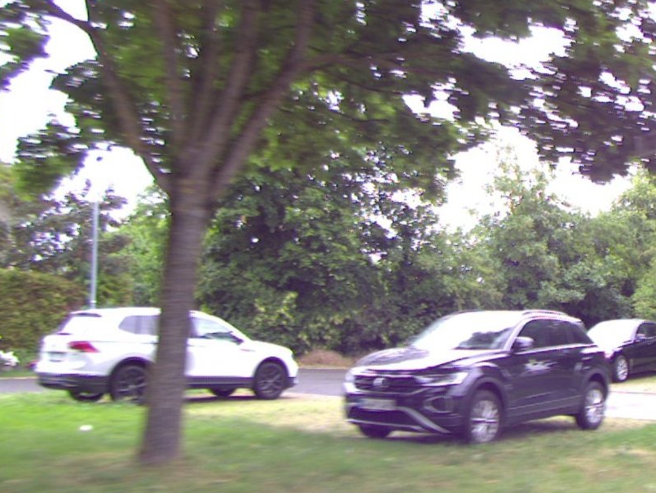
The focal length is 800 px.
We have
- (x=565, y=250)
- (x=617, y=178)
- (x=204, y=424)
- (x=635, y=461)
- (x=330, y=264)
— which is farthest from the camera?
(x=565, y=250)

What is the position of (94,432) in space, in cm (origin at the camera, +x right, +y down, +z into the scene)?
(-282, 223, 1063)

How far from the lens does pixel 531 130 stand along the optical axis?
26.3 feet

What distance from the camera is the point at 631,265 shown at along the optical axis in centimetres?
3578

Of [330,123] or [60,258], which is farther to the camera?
[60,258]

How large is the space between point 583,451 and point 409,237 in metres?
23.6

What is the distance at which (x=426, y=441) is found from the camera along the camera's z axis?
8.98 metres

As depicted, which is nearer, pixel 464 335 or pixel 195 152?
pixel 195 152

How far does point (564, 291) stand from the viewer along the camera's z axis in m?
32.9

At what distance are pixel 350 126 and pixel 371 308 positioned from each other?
20406 mm

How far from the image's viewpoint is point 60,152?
998 centimetres

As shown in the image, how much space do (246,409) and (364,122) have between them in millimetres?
5396

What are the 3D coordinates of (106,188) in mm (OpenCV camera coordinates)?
(-6771, -1677, 27495)

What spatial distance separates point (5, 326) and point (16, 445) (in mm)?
17016

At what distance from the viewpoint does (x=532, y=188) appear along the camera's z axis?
118 feet

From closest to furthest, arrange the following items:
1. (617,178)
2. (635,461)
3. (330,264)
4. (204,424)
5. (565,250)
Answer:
(635,461), (617,178), (204,424), (330,264), (565,250)

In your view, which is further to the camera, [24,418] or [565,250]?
[565,250]

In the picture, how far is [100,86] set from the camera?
7.35m

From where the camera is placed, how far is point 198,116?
23.7ft

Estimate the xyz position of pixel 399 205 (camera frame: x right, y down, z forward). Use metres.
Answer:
(2.80, -1.51, 30.92)

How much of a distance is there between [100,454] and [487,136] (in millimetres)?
6345

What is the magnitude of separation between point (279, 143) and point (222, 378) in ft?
21.0

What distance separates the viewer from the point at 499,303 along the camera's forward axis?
33915mm
